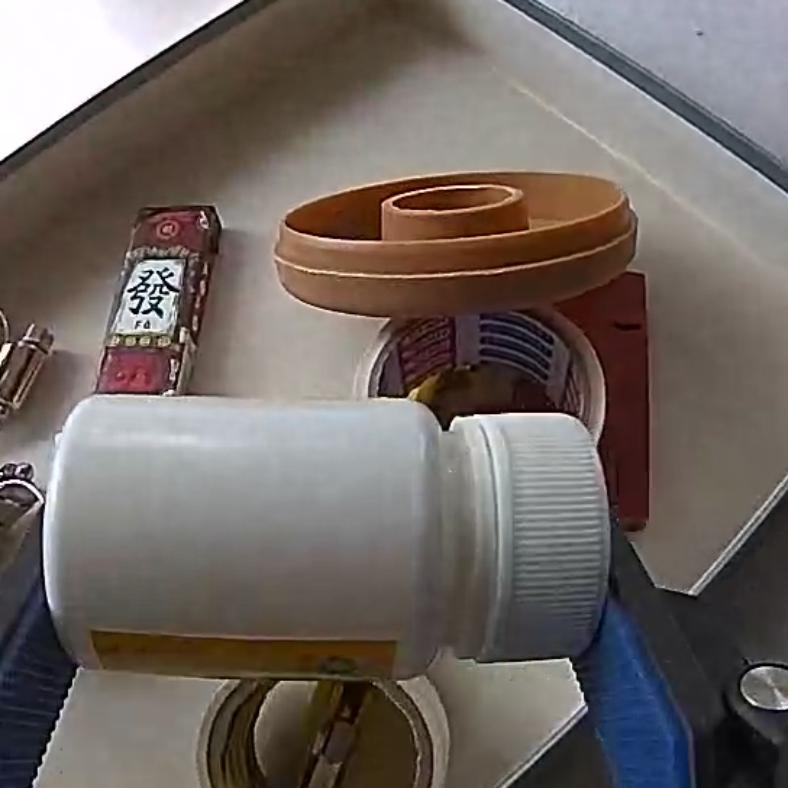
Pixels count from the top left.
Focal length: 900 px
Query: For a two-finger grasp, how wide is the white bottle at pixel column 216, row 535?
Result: about 3.1 cm
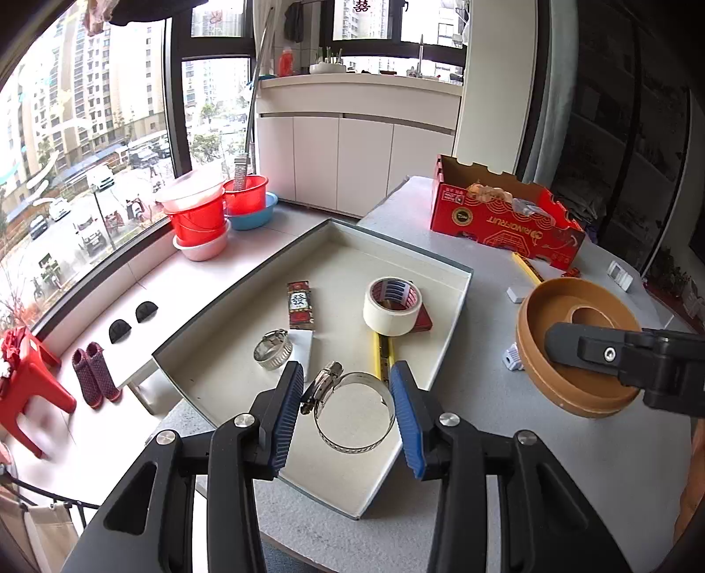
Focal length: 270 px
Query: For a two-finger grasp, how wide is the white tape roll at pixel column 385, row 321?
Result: about 4.8 cm
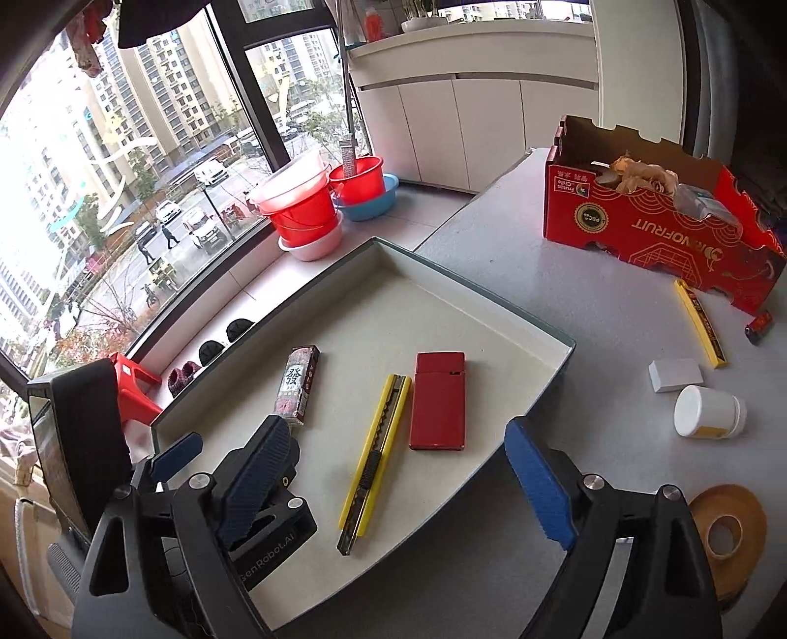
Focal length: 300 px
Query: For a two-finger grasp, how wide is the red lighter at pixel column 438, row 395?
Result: about 3.3 cm
